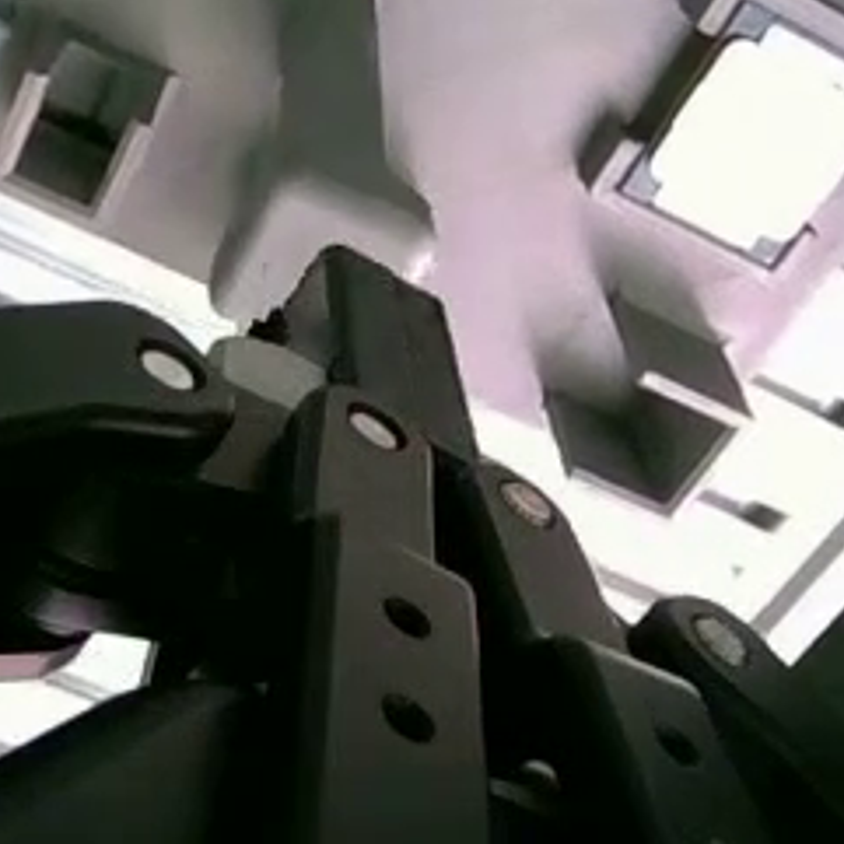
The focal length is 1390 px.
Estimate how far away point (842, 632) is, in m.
1.45
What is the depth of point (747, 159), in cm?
33.3
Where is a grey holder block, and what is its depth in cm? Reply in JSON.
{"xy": [656, 439], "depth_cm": 37.5}
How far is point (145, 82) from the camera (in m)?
0.33
